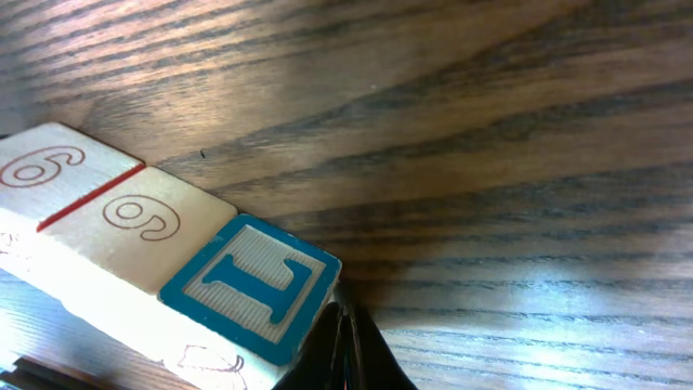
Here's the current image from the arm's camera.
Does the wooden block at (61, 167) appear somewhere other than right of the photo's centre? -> yes
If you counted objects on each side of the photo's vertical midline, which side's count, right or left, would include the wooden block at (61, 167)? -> left
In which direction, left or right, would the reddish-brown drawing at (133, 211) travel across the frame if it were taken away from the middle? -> left
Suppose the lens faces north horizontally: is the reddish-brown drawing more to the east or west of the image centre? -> west
